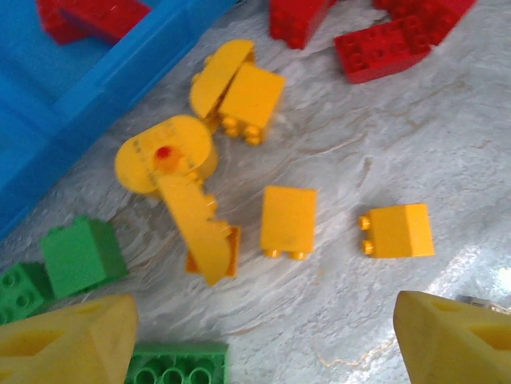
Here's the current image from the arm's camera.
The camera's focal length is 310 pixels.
In this photo, the way the blue bin @ [68, 99] must go, left or right, to reach the yellow brick @ [249, 104] is right.
With respect to the yellow brick @ [249, 104], the yellow lego @ [398, 230] is positioned to the right in the frame.
The vertical direction in the picture that takes the yellow lego @ [398, 230] to the blue bin @ [68, 99] is up.
the on-screen vertical direction for getting the yellow brick @ [249, 104] to the yellow lego @ [398, 230] is down
